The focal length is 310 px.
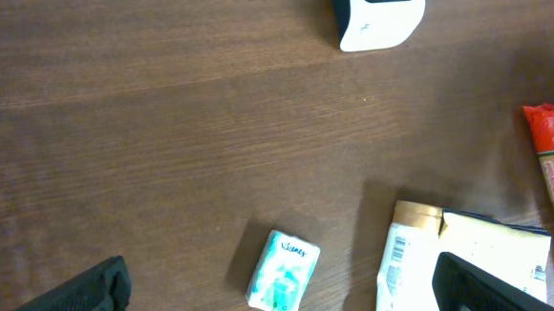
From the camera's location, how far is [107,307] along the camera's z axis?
8.6 cm

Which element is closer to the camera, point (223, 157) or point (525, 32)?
point (223, 157)

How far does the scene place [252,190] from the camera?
340 millimetres

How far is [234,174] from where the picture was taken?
1.116 ft

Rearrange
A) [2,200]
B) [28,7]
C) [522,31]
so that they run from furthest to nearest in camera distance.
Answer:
[522,31] → [28,7] → [2,200]

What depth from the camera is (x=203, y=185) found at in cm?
33.3

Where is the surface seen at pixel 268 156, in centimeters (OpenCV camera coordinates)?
(-0.9, 0.2, 34.9)

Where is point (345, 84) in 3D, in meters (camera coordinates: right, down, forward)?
(0.083, -0.087, 0.378)

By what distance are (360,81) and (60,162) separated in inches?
13.49

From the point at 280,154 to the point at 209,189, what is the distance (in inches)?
3.42

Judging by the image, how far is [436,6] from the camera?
0.419 meters

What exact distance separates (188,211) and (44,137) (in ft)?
0.530

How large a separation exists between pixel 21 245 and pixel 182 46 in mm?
257

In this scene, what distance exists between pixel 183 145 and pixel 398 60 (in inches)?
11.26

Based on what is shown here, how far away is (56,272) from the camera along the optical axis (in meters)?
0.298

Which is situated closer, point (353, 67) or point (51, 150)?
point (51, 150)

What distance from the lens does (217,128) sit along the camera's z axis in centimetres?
34.5

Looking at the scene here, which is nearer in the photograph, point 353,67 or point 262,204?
point 262,204

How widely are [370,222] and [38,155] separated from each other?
35.8 centimetres

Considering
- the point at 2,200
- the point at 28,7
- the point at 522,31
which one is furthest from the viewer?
the point at 522,31

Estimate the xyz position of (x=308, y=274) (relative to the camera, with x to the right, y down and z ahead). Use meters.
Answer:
(0.032, 0.120, 0.308)

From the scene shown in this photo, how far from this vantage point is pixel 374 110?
14.95 inches

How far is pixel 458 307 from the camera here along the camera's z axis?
7.8 centimetres
